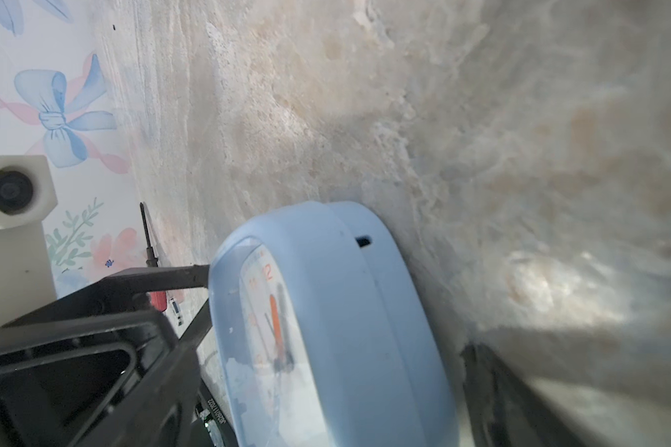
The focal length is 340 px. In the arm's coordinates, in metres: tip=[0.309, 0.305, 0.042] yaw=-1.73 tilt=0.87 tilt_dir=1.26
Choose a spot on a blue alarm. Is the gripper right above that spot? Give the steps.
Blue alarm: at (373, 388)
Spot straight below the gripper: (409, 312)
Error right in the image ≈ 0.015 m, after correcting for the viewing angle (in raw pixels, the point is left of the landing spot)
Error up in the image ≈ 0.007 m, after correcting for the viewing angle (in raw pixels, the point is below the landing spot)
Image right, in the arm's axes = (cos(yaw), sin(yaw)) = (cos(-1.73), sin(-1.73)) = (-0.159, -0.987)
Image up, in the arm's axes = (-sin(yaw), cos(yaw)) = (0.987, -0.159)
Move = error right * image right + error up * image up = 0.015 * (-0.159, -0.987) + 0.007 * (0.987, -0.159) = (0.005, -0.016) m
Goal = tip + move = (0.309, 0.305) + (0.005, -0.016) = (0.314, 0.289) m
Distance to move = sqrt(0.005^2 + (-0.016)^2) = 0.017 m
Lined up (within 0.02 m)? 0.017 < 0.02, so yes
